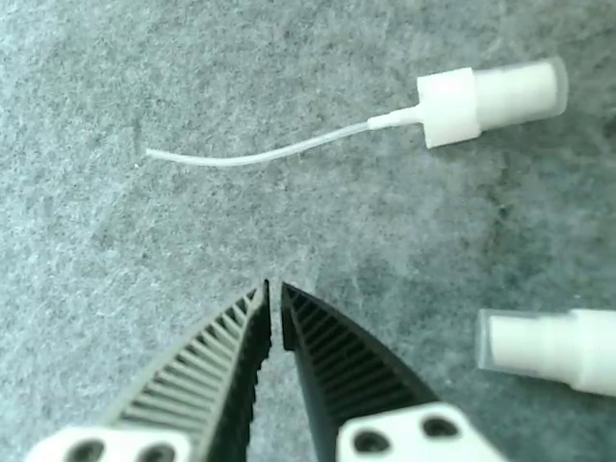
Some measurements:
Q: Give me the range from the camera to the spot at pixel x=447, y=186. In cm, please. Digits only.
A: 15
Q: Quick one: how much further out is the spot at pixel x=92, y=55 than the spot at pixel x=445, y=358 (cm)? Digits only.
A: 6
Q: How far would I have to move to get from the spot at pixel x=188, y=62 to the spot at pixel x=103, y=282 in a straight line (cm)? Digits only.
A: 10
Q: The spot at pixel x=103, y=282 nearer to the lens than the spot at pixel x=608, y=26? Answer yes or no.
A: no
